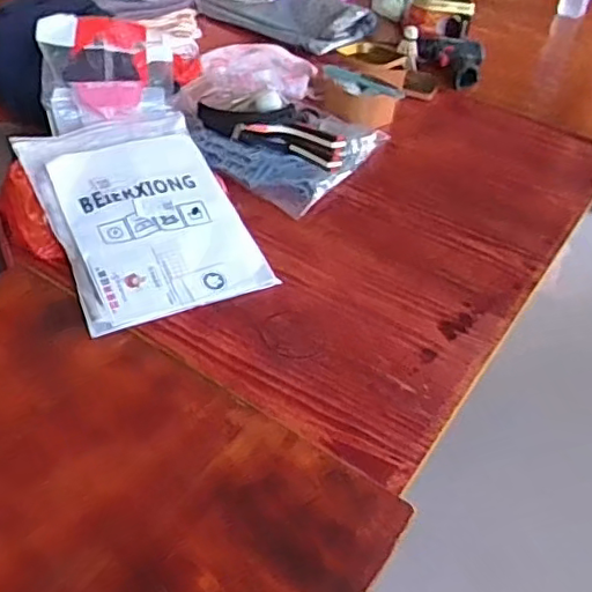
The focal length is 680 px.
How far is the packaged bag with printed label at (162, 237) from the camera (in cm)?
83.2
